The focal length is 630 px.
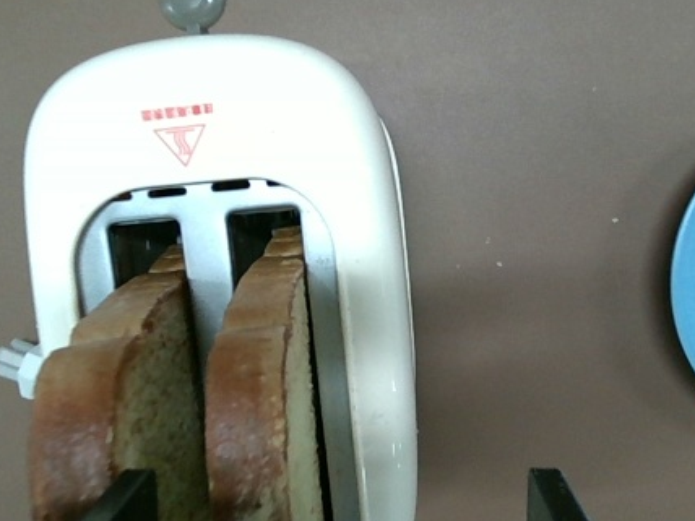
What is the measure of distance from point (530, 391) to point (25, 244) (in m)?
0.316

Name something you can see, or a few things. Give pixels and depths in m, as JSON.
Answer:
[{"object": "glossy rounded toaster", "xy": [364, 172], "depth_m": 0.213}]

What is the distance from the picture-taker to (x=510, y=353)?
37.5 cm

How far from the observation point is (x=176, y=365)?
8.04 inches

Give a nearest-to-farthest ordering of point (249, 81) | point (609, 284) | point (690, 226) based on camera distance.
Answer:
point (249, 81)
point (690, 226)
point (609, 284)

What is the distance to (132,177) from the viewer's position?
21.1cm

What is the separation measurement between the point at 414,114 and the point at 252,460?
25.7cm

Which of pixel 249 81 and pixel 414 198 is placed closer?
pixel 249 81

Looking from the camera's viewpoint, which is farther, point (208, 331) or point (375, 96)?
point (375, 96)

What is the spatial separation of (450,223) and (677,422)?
0.610 feet

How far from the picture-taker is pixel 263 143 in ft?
0.680

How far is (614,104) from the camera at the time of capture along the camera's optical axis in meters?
0.353

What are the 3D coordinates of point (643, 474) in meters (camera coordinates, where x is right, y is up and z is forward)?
(0.183, -0.132, 0.379)

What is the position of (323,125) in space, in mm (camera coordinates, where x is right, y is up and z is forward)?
(-8, 45, 209)

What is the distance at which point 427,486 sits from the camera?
1.276 ft

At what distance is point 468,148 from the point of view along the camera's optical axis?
361 mm

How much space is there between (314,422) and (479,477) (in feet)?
0.699

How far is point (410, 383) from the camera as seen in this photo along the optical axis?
228mm
